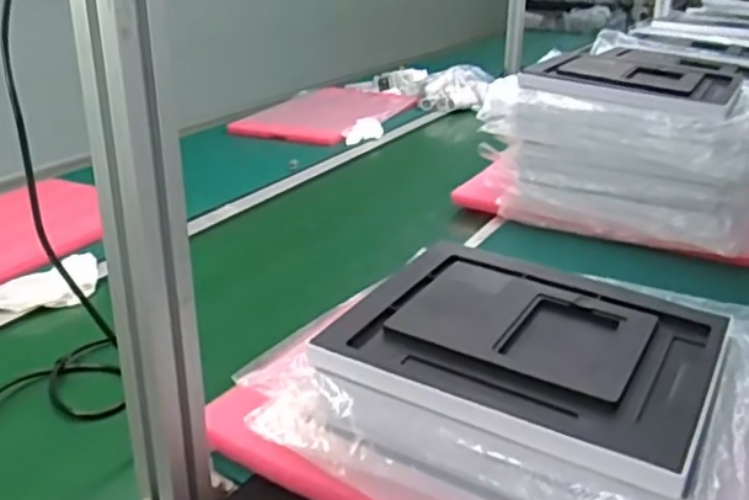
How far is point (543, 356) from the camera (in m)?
0.63
